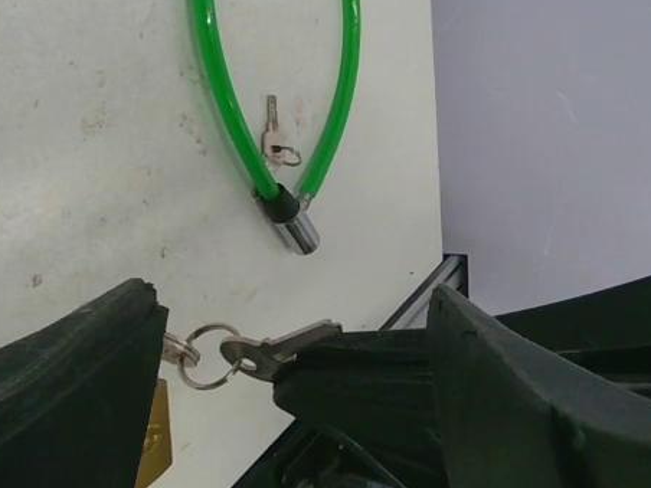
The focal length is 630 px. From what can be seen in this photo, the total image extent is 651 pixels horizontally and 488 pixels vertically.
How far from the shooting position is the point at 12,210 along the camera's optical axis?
10.22 inches

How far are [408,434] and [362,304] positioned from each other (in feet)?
1.31

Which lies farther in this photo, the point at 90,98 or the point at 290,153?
the point at 290,153

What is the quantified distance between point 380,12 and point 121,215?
0.32m

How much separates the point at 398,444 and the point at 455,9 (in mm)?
594

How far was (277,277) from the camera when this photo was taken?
0.43 m

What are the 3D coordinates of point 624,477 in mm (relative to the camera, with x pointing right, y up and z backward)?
(25, -20, -54)

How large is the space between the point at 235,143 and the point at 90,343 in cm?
27.3

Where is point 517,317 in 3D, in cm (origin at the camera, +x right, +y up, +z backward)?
(5.0, -1.9, -16.5)

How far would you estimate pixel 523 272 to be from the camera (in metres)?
0.73

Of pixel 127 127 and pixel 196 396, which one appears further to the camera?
pixel 196 396

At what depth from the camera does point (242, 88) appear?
1.251 ft

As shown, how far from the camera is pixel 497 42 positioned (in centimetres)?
65.2

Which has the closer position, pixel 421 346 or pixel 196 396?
pixel 421 346

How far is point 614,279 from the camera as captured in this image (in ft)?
2.24

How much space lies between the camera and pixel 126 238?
1.035 ft

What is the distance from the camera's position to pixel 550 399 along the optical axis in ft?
0.26
